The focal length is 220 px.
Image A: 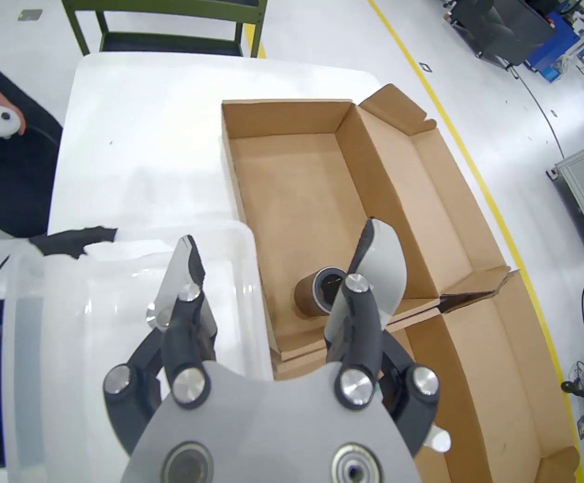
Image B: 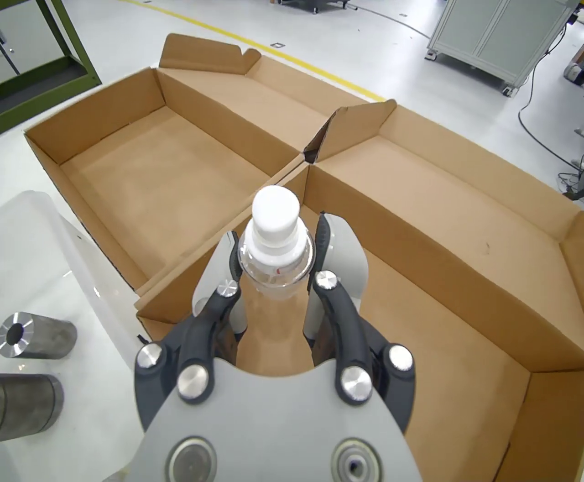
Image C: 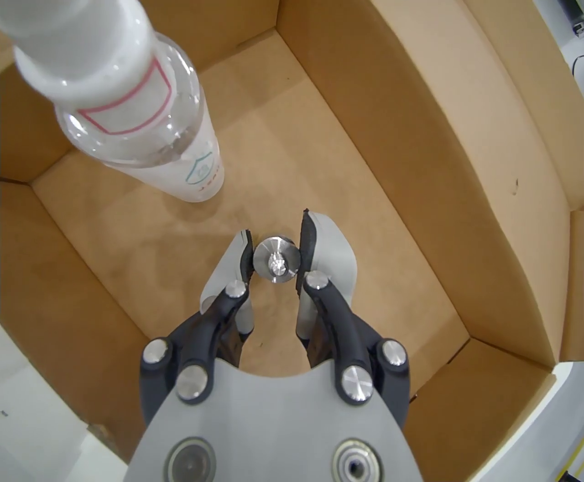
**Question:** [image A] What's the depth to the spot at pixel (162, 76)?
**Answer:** 351 millimeters

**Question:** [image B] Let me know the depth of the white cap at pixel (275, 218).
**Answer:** 80 millimeters

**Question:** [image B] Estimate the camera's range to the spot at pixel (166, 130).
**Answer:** 357 millimeters

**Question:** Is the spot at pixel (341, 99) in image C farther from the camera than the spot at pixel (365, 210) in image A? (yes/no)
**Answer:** No

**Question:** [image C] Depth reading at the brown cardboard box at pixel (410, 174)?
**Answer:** 140 millimeters

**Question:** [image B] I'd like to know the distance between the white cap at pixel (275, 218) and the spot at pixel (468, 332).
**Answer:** 262 millimeters

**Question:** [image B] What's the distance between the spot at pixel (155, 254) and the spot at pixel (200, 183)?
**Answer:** 113 millimeters

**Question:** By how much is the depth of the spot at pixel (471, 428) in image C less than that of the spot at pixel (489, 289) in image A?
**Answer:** 128 millimeters

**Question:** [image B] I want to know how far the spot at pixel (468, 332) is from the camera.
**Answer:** 214 millimeters

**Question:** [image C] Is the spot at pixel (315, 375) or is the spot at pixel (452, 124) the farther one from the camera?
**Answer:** The spot at pixel (452, 124)

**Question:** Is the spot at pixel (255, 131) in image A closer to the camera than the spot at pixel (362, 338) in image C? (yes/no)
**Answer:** No

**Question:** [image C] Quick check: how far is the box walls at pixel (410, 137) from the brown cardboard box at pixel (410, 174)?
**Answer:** 25 millimeters

